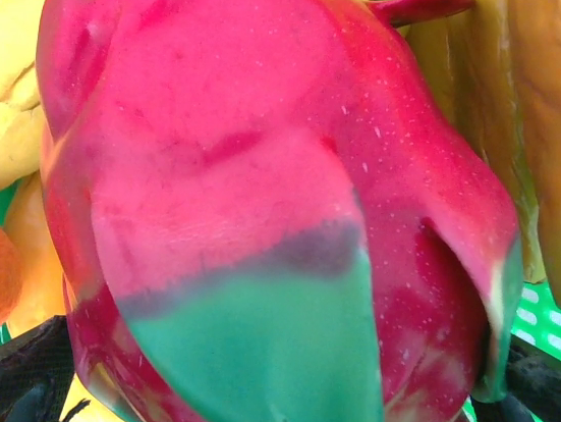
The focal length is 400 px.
Operator: distance from camera to the spot at 390,216?
Robot: Estimated at 0.070 metres.
Operator: the depth at the spot at 204,344?
Robot: 0.066 metres.
Operator: distance camera the spot at 75,42
Robot: It's about 0.074 metres away.
Operator: Find the depth of the spot at 234,407.
Robot: Depth: 0.065 metres.
Operator: Along the viewing direction, how far away is the spot at 250,294?
Robot: Close to 0.065 metres.
Operator: From the spot at 250,294, how far is the spot at 204,344?
Robot: Approximately 0.011 metres.
Operator: How far away does the spot at 375,295 sit from the point where this was shot?
Robot: Close to 0.068 metres.
